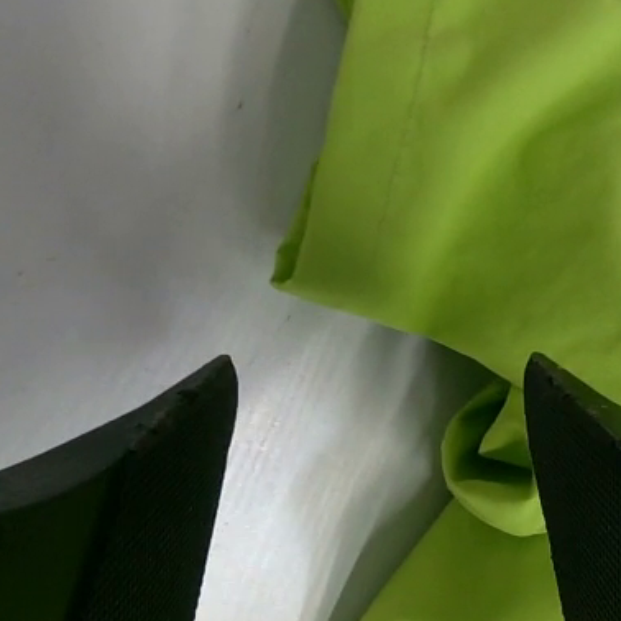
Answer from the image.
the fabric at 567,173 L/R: Right.
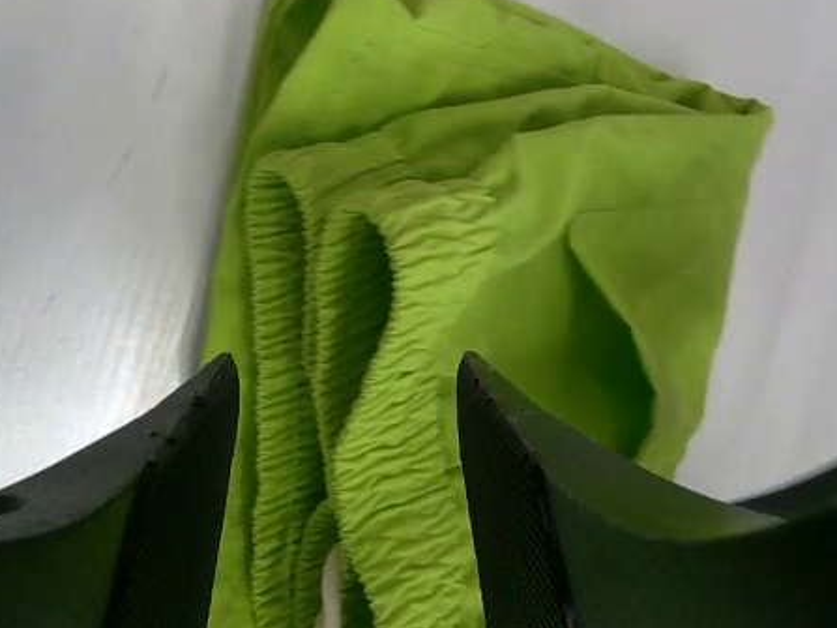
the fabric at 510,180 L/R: Right.
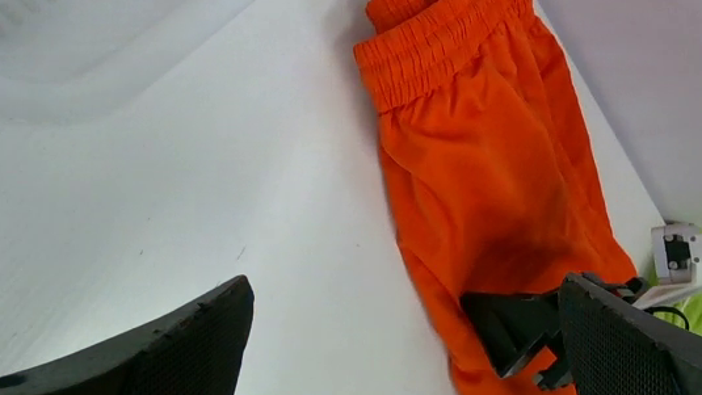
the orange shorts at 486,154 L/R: Right.
